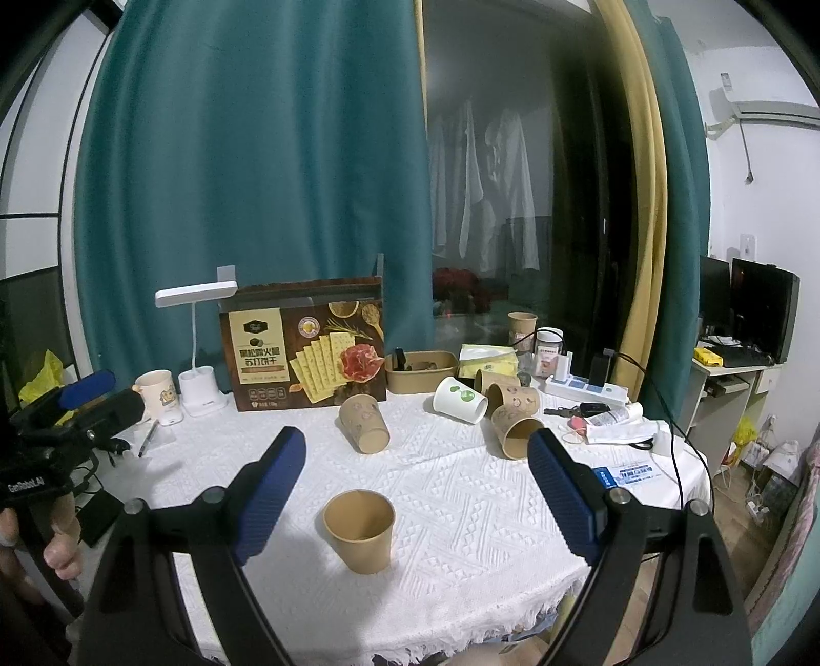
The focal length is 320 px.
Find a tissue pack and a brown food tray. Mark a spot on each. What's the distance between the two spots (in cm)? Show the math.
Tissue pack: at (487, 359), depth ≈ 66.5 cm
Brown food tray: at (422, 376), depth ≈ 69.2 cm
Offset in the image plane ≈ 14.5 cm
Depth offset = 69.2 - 66.5 = 2.7 cm
Total distance = √(offset in the image plane² + depth offset²) = √(14.5² + 2.7²) = 14.7 cm
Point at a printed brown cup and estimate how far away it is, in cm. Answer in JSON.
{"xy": [364, 423], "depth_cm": 49.0}
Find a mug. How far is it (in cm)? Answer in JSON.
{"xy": [156, 392], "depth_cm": 51.4}
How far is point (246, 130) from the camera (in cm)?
51.2
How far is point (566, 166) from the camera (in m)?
1.107
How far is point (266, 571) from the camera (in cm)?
25.9
